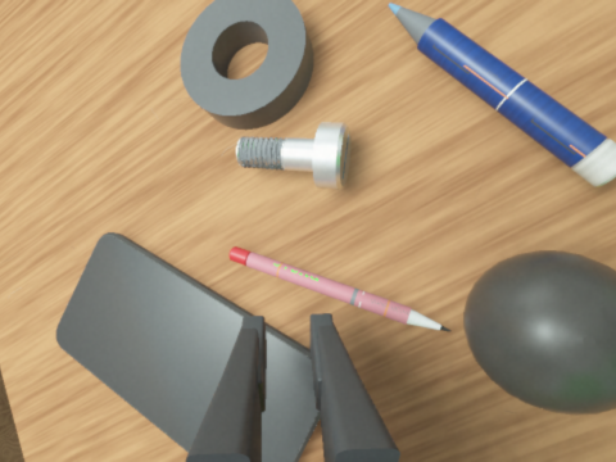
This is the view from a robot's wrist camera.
1. Estimate the distance between the camera and the ball @ (562, 333).
A) 2.6 inches
B) 4.3 inches
B
2. Measure the marker @ (516, 99) to the phone @ (177, 347), straight line.
A) 7.6 inches
B) 1.5 inches
C) 4.4 inches
D) 2.5 inches
A
3. Compute the depth of point (498, 128) in camera coordinates.
A) 4.3 inches
B) 6.7 inches
B
4. Tell me the distance from the viewpoint to the bolt @ (303, 154).
A) 6.5 inches
B) 39.4 inches
C) 11.9 inches
D) 21.6 inches
A
5. Measure the pen @ (333, 289) to the bolt @ (303, 154), straight line.
A) 0.6 inches
B) 2.5 inches
C) 1.2 inches
D) 5.2 inches
B
6. Which sits closer to the camera, the pen @ (333, 289) or point (45, 263), in this frame?
A) point (45, 263)
B) the pen @ (333, 289)
B
